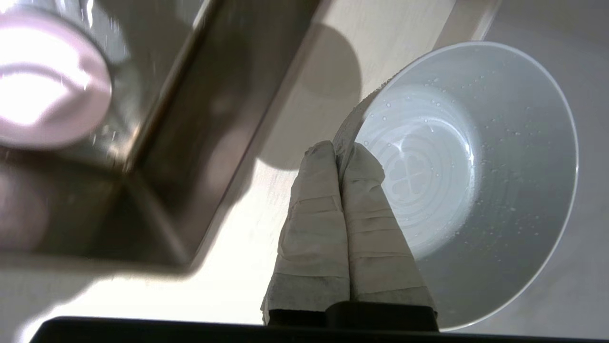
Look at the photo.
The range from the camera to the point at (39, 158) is 32.5 centimetres.
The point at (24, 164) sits 31.7 centimetres from the camera.
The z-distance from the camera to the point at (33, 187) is 32.5 centimetres.
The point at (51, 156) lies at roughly 33.2 centimetres from the camera.
